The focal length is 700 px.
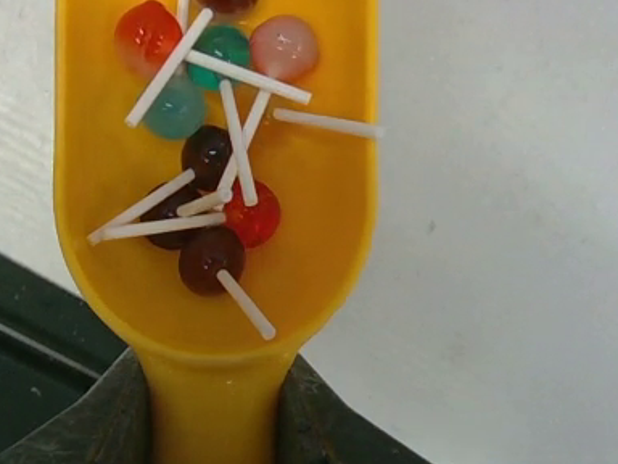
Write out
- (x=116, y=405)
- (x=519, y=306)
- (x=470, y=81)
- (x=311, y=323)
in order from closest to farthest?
(x=116, y=405) < (x=311, y=323) < (x=470, y=81) < (x=519, y=306)

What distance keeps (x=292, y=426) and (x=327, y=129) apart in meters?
0.06

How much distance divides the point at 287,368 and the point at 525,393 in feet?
0.69

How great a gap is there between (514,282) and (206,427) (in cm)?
19.8

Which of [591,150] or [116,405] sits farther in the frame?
[591,150]

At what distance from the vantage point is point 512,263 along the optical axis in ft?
0.94

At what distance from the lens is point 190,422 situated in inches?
4.56

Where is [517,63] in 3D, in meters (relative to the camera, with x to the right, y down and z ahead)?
(0.073, -0.060, 0.263)

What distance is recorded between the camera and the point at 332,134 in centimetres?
14.0

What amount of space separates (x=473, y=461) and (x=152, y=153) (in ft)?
0.75

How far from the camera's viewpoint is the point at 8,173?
23.8 cm

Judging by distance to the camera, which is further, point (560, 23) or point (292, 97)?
point (560, 23)

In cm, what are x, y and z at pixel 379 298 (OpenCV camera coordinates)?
(2.7, 2.6, 27.9)

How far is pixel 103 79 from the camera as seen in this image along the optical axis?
0.444 ft

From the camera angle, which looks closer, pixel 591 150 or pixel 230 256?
pixel 230 256

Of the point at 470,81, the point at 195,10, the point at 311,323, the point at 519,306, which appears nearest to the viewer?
the point at 311,323

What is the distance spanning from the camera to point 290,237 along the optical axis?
137 millimetres

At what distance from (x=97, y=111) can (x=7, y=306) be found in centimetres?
14.8

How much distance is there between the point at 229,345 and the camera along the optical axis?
0.12 meters

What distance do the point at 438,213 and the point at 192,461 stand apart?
0.18m

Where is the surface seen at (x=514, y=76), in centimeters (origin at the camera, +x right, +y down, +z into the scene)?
(7.3, -5.5, 26.4)

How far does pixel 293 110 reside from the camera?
146mm

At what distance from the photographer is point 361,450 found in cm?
8.7
